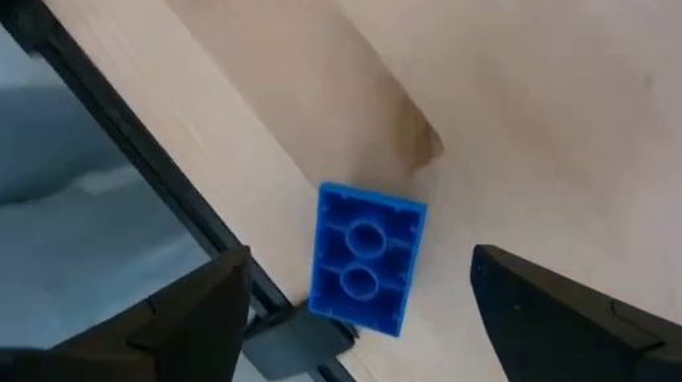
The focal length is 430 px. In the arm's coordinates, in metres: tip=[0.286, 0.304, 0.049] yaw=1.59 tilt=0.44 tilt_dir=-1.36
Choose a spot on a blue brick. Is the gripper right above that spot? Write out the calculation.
Blue brick: at (368, 230)
Spot straight below the gripper: (383, 228)
Gap right in the picture ≈ -0.005 m
Gap up in the picture ≈ -0.003 m
Picture right, in the arm's axes = (cos(yaw), sin(yaw)) = (cos(1.59), sin(1.59)) = (-0.019, 1.000)
Picture up, in the arm's axes = (-sin(yaw), cos(yaw)) = (-1.000, -0.019)
Move = gap right · picture right + gap up · picture up = -0.005 · (-0.019, 1.000) + (-0.003) · (-1.000, -0.019) = (0.003, -0.005) m
New position = tip + move = (0.286, 0.304) + (0.003, -0.005) = (0.289, 0.299) m
Length of the move = √(0.003² + (-0.005)²) = 0.006 m
Lined up (within 0.02 m)? 0.006 < 0.02, so yes
